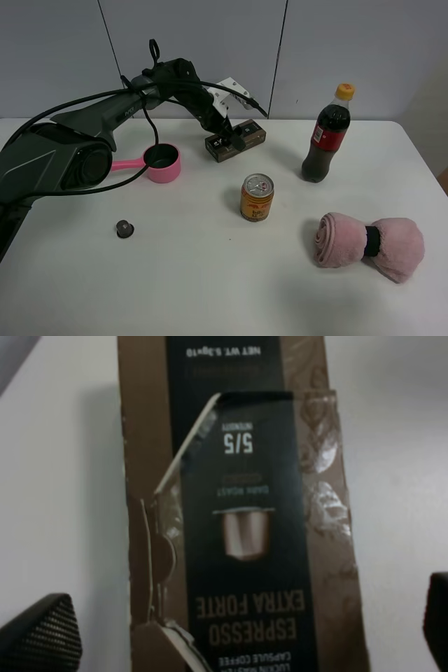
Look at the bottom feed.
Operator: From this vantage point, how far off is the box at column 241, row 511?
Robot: ~12.6 cm.
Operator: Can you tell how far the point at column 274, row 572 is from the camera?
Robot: ~12.3 cm.
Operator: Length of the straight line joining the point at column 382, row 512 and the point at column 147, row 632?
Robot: ~10.8 cm.
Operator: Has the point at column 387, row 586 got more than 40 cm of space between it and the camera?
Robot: Nope.
